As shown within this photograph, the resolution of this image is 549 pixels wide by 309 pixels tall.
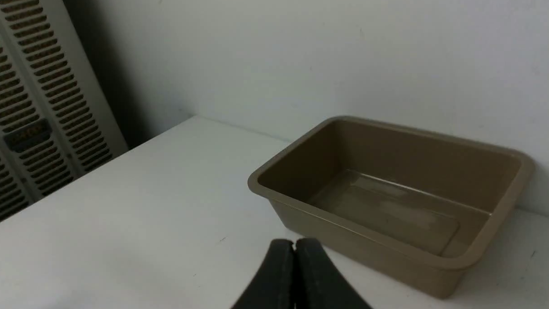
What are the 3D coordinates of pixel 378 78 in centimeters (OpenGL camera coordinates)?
(14.5, 10.6, -57.1)

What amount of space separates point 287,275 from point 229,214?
0.51 metres

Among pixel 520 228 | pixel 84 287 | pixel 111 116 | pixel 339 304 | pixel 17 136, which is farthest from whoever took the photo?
pixel 111 116

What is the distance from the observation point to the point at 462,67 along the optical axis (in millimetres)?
486

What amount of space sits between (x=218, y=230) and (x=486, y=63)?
396 mm

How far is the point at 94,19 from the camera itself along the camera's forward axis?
3.262 ft

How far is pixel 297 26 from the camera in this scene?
2.001ft

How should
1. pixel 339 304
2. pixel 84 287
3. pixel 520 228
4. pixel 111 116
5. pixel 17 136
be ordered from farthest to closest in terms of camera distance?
pixel 111 116
pixel 17 136
pixel 84 287
pixel 520 228
pixel 339 304

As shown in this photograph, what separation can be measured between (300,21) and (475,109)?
0.27 m

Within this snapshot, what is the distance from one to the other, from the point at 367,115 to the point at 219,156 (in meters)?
0.27

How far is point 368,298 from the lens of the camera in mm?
439

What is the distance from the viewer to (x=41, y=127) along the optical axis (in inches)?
33.52

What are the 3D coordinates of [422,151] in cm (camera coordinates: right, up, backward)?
(19.8, 0.4, -54.8)

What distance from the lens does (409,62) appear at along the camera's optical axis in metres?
0.53

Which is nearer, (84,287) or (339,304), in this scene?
(339,304)

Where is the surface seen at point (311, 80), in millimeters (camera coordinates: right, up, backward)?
(58, 118, -654)

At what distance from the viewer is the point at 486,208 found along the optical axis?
50.4cm

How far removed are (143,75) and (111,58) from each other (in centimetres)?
12.4

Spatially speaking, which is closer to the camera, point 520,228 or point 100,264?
point 520,228

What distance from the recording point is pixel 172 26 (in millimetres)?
809

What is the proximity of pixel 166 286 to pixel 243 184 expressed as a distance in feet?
0.66

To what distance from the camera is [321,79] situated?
25.16 inches

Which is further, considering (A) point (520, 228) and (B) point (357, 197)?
(B) point (357, 197)
